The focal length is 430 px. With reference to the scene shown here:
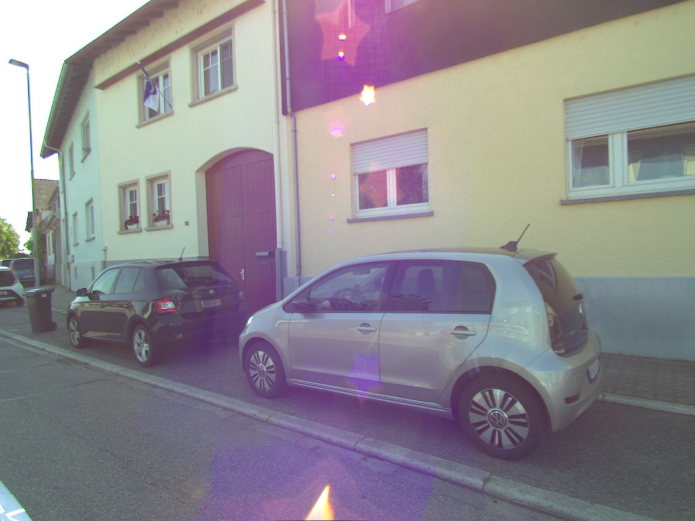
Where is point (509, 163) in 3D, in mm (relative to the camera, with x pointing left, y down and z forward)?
(-2295, -1349, 6299)

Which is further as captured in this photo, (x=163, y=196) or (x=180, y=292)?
(x=163, y=196)

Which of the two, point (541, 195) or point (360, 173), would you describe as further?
point (360, 173)

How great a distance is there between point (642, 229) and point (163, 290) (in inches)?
243

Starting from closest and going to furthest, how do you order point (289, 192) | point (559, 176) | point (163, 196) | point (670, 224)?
point (670, 224) < point (559, 176) < point (289, 192) < point (163, 196)

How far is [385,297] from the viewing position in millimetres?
3611

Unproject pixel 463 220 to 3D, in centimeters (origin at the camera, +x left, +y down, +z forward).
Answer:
(-174, -59, 665)

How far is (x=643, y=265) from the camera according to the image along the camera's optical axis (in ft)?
18.1

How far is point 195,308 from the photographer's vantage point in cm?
585

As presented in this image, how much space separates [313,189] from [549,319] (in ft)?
19.0

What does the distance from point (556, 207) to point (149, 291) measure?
567cm

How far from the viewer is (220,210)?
10132 mm

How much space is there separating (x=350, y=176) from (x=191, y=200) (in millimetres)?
4595

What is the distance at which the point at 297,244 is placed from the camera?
818 centimetres

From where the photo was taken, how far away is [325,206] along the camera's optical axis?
26.3 ft

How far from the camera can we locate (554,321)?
2.92m

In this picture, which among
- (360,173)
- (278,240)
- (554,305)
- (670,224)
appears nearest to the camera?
(554,305)

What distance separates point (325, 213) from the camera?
8040mm

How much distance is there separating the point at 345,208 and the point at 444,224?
1.84 m

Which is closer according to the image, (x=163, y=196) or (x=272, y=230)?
(x=272, y=230)

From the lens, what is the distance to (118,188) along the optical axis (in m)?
12.1

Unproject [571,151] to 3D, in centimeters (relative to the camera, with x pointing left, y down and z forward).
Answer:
(-300, -142, 598)

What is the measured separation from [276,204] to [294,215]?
2.67ft
